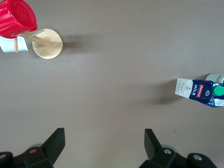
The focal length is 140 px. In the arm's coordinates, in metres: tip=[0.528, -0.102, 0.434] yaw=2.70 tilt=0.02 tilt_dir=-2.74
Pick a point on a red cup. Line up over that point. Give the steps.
Red cup: pixel (16, 17)
Going straight down, the gripper lands at: (109, 92)
Gap right in the picture ~ -0.188 m
Gap up in the picture ~ 0.201 m
Picture right, in the arm's axes = (cos(yaw), sin(yaw)) = (cos(2.70), sin(2.70)) = (-0.904, 0.427)
Picture up, in the arm's axes = (-sin(yaw), cos(yaw)) = (-0.427, -0.904)
Move = gap right * picture right + gap up * picture up = -0.188 * (-0.904, 0.427) + 0.201 * (-0.427, -0.904) = (0.084, -0.262) m
Target = tip + move = (0.528, -0.102) + (0.084, -0.262) = (0.612, -0.364) m
Distance to move = sqrt(0.084**2 + (-0.262)**2) = 0.275 m
Lined up to begin with (within 0.02 m)? 0.275 >= 0.02, so no
